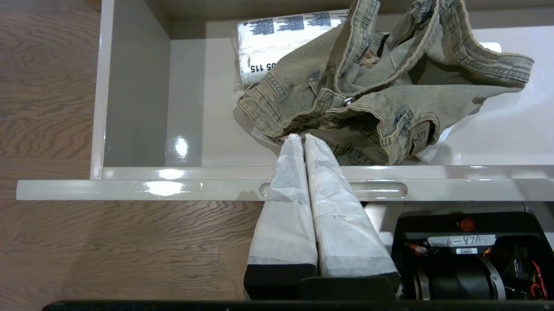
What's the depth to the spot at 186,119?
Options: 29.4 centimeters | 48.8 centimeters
48.8 centimeters
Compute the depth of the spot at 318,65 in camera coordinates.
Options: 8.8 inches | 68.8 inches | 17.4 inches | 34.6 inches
17.4 inches
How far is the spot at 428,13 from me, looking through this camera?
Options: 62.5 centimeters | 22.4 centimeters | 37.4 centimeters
37.4 centimeters
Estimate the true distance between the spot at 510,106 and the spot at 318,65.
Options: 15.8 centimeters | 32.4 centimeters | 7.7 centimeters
32.4 centimeters
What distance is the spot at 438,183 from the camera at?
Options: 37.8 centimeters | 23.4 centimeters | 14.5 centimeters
23.4 centimeters
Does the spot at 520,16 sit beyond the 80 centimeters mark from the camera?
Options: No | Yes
No
